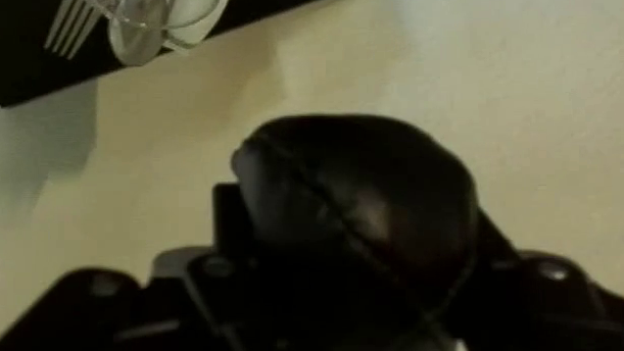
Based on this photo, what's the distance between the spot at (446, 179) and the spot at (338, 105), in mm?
374
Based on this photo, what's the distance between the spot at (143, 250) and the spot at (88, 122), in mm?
164
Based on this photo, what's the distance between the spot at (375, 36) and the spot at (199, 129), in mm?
143
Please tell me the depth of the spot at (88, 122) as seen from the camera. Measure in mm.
612
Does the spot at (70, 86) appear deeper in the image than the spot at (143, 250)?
Yes.
